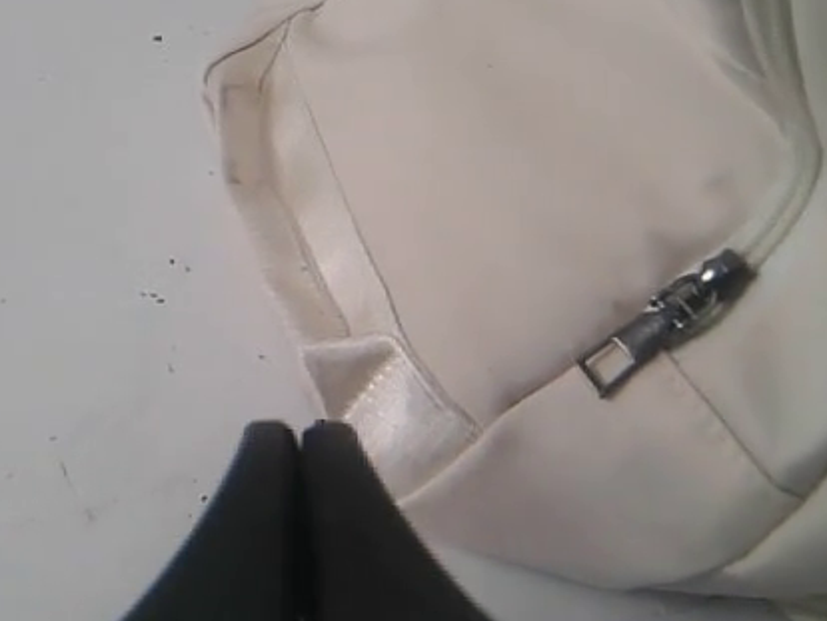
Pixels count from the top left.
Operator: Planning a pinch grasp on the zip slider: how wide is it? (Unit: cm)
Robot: 1.1 cm
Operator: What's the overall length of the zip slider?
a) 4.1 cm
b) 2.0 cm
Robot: a)
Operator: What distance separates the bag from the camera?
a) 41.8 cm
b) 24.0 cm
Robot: b)
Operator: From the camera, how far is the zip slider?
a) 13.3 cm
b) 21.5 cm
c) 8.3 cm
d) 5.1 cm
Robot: b)
